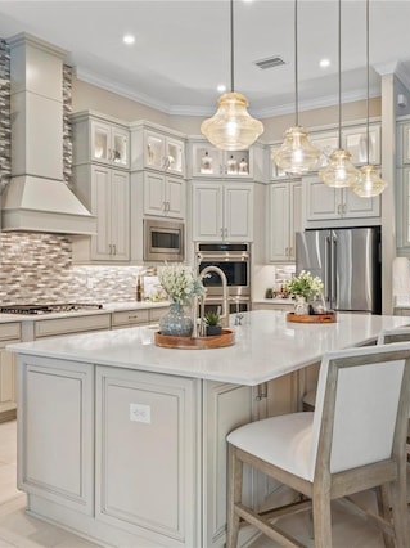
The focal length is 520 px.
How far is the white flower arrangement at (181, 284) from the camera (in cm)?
268.2
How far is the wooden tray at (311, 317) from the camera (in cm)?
392.6
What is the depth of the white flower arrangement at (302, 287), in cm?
400.4
